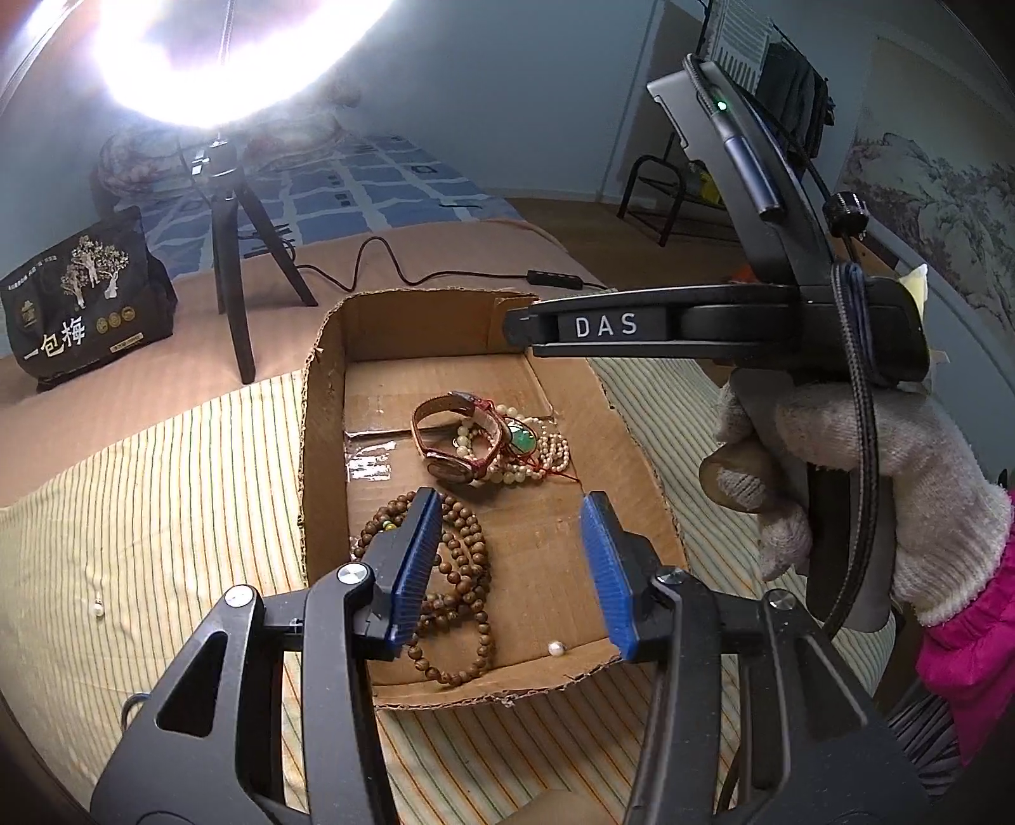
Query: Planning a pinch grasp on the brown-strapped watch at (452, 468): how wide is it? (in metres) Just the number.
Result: 0.058
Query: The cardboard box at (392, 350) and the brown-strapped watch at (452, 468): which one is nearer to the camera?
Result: brown-strapped watch
